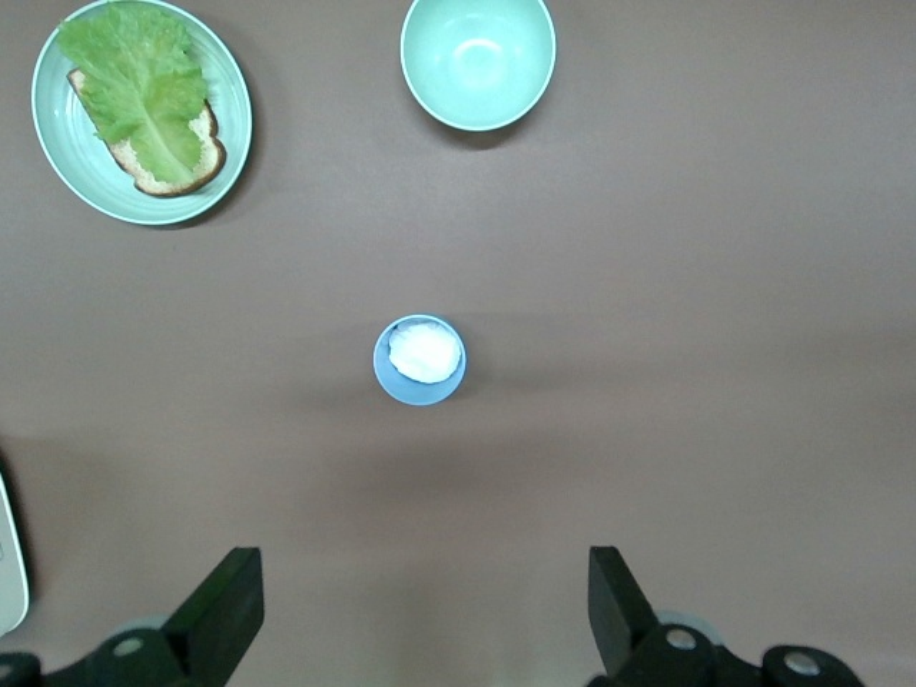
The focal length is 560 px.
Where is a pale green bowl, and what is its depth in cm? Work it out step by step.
Pixel: (478, 57)
Edge pixels: (402, 65), (553, 65)
Apparent span = 553 − 402 = 151 px
Real span ≈ 13.7 cm
Depth = focal length × real span / apparent span = 560 × 13.7 / 151 = 50.8 cm
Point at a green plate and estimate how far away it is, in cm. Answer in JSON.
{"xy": [78, 153], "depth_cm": 53.7}
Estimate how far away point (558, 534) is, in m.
0.625
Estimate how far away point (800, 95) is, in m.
0.541
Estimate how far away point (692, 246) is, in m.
0.567
